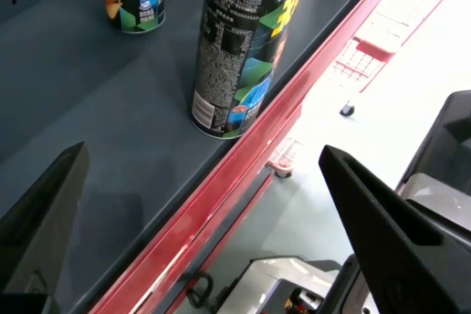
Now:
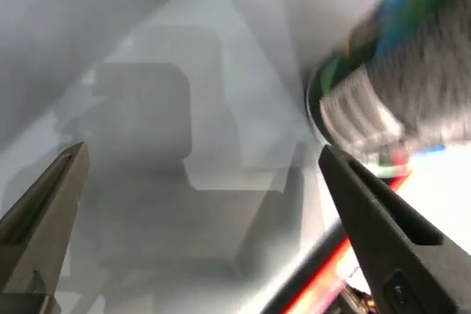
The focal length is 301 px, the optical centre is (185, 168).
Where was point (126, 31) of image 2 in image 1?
[110, 77]
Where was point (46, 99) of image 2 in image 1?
[69, 106]
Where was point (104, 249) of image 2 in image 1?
[99, 170]
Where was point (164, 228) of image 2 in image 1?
[130, 159]
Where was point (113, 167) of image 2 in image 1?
[104, 134]
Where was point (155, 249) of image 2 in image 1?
[125, 169]
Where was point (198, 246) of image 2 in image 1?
[147, 166]
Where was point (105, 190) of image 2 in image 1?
[99, 144]
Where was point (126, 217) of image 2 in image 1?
[110, 156]
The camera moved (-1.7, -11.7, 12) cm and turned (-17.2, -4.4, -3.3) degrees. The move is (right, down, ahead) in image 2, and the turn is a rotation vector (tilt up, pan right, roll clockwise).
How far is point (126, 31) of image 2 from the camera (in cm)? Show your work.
In image 1: (110, 77)
Lens distortion: small
Corrected for the turn = (110, 77) rotated by (17.2, 4.4, 3.3) degrees = (134, -37)
Disparity in y = -37 - 31 = -68 px
Pixels from centre = -37 - 168 = -205 px
Depth = (focal length * move down - pixels from centre * move ahead) / disparity = (301 * (-11.7) - (-205) * 12) / (-68) = (-3521.7 - (-2460)) / (-68) = -1061.7 / (-68) = 15.6 cm
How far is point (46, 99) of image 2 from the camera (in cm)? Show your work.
In image 1: (69, 106)
Lens distortion: small
Corrected for the turn = (69, 106) rotated by (17.2, 4.4, 3.3) degrees = (90, -1)
Disparity in y = -1 - 99 = -100 px
Pixels from centre = -1 - 168 = -169 px
Depth = (focal length * move down - pixels from centre * move ahead) / disparity = (301 * (-11.7) - (-169) * 12) / (-100) = (-3521.7 - (-2028)) / (-100) = -1493.7 / (-100) = 14.9 cm
